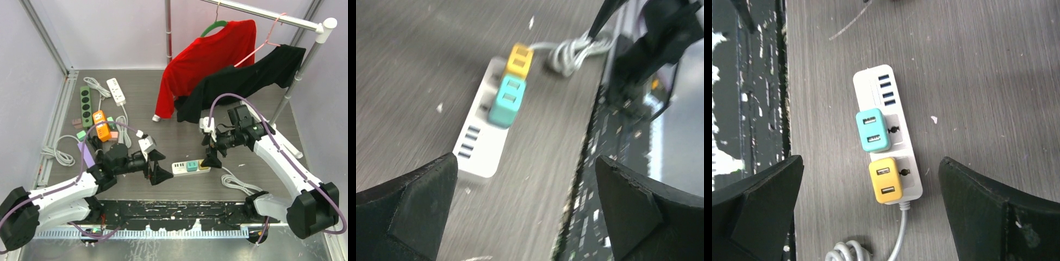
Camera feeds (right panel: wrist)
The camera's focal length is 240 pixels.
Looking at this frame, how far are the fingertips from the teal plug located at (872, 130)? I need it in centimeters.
Around 8 cm, I'd say.

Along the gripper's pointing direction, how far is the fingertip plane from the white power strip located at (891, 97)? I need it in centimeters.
Something like 12 cm.

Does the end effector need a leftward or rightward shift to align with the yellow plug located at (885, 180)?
I'd say right.

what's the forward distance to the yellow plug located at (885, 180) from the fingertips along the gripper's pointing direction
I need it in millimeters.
The yellow plug located at (885, 180) is 25 mm ahead.

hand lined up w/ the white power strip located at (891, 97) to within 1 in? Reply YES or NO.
NO.

